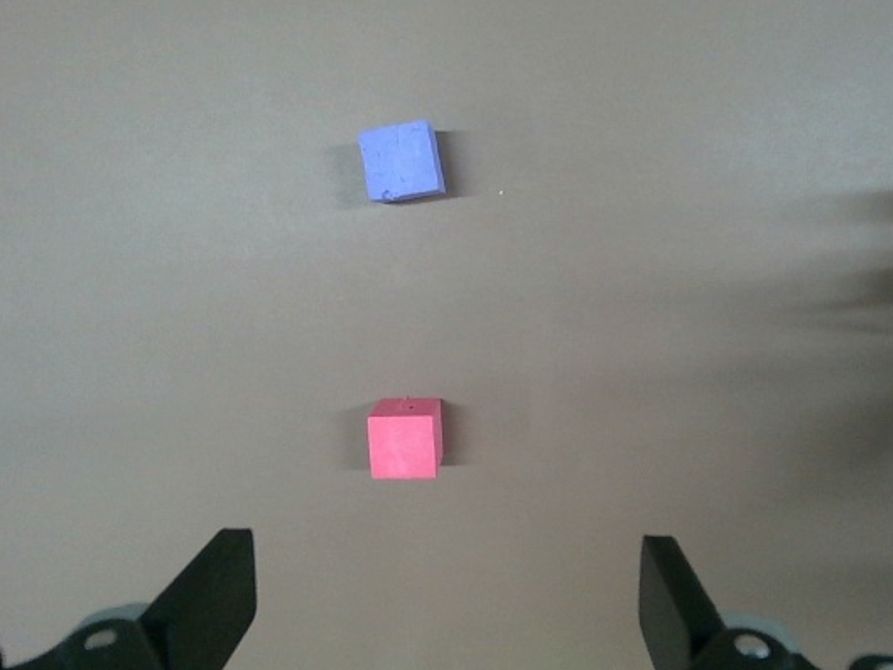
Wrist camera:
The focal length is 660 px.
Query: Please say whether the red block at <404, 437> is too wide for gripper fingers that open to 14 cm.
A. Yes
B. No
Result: B. No
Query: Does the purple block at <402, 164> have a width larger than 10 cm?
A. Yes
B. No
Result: B. No
